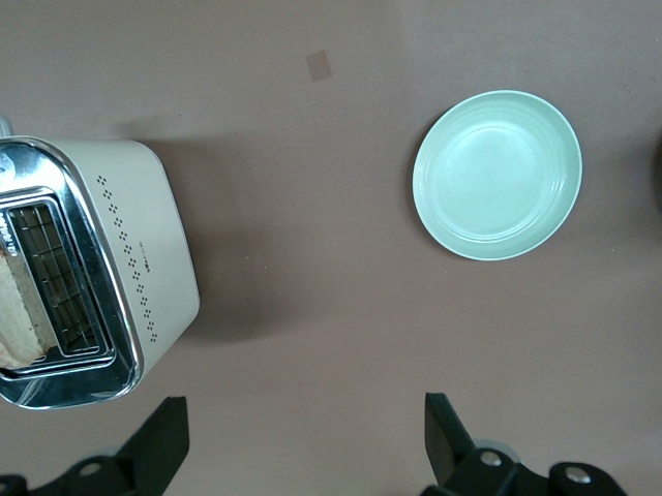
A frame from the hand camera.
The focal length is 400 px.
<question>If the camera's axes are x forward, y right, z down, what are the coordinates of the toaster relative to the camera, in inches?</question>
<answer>13.5, -8.0, 0.4</answer>
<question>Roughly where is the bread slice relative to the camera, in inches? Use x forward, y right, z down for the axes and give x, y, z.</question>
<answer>13.6, -10.6, 2.7</answer>
